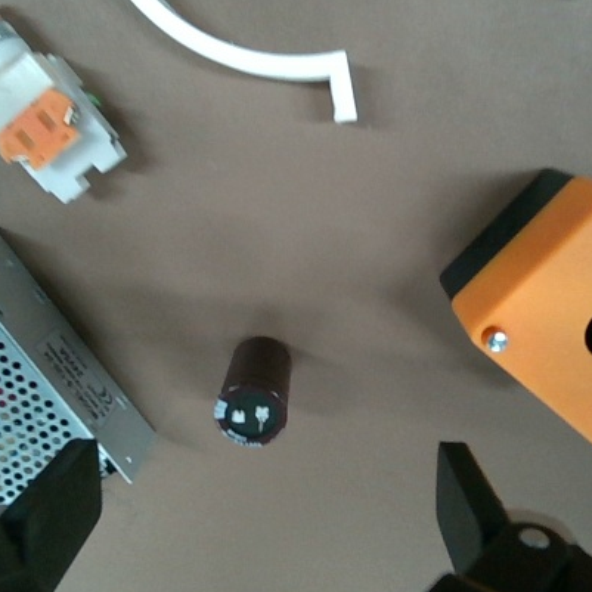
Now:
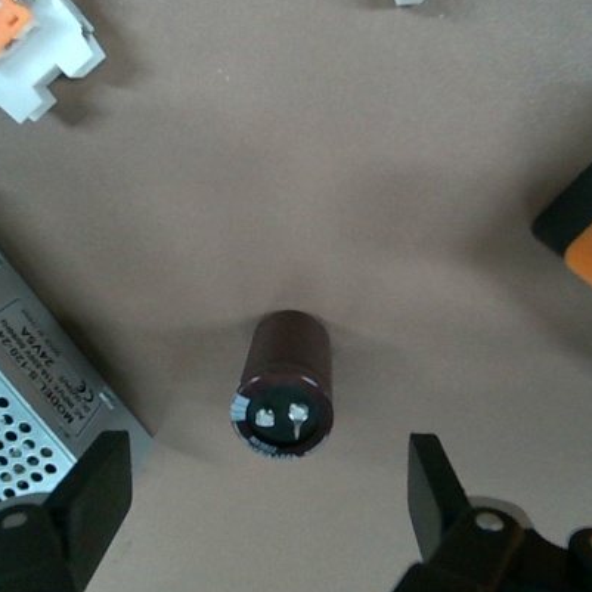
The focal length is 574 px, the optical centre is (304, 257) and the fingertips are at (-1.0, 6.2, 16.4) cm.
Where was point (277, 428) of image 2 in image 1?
[247, 423]
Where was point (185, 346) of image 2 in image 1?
[181, 362]
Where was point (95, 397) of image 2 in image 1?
[113, 400]
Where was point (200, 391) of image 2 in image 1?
[192, 396]
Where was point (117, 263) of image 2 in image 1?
[131, 300]
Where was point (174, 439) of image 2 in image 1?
[172, 433]
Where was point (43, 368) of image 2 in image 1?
[76, 378]
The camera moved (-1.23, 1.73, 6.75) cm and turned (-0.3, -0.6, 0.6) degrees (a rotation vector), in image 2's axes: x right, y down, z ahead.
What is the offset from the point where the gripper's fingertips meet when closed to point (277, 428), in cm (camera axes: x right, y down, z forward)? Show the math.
Match in image 1: (247, 423)
Lens distortion: small
Corrected for the turn = (247, 423) rotated by (0.3, 0.6, -0.6) degrees = (255, 420)
Parallax in x = 255 - 277 = -22 px
Pixels from centre = 255 - 304 = -49 px
Depth = (focal length * move right - pixels from centre * move ahead) / parallax = (574 * (-1.23) - (-49) * 6.75) / (-22) = (-706.02 - (-330.75)) / (-22) = -375.27 / (-22) = 17.1 cm
Right of the camera = (x - centre x) * depth / focal length = (277 - 304) * 17.1 / 574 = -0.8 cm
Down from the camera = (y - centre y) * depth / focal length = (428 - 257) * 17.1 / 574 = 5.1 cm
Offset = (right, down, depth) - fingertips = (-0.8, 5.1, 17.1) - (-1.0, 6.2, 16.4) = (0.2, -1.1, 0.7) cm
If I closed now, would that point be between the fingertips? maybe
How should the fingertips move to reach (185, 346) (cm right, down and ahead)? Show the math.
Match in image 1: (181, 362)
Lens distortion: small
Corrected for the turn = (181, 362) rotated by (0.3, 0.6, -0.6) degrees = (188, 360)
Parallax in y = 360 - 346 = 14 px
Pixels from centre = 360 - 257 = 103 px
Depth = (focal length * move down - pixels from centre * move ahead) / parallax = (574 * 1.73 - 103 * 6.75) / 14 = (993.02 - 695.25) / 14 = 297.77 / 14 = 21.3 cm
Right of the camera = (x - centre x) * depth / focal length = (185 - 304) * 21.3 / 574 = -4.4 cm
Down from the camera = (y - centre y) * depth / focal length = (346 - 257) * 21.3 / 574 = 3.3 cm
Offset = (right, down, depth) - fingertips = (-4.4, 3.3, 21.3) - (-1.0, 6.2, 16.4) = (-3.4, -2.9, 4.9) cm
If I closed now, would that point be between the fingertips? no
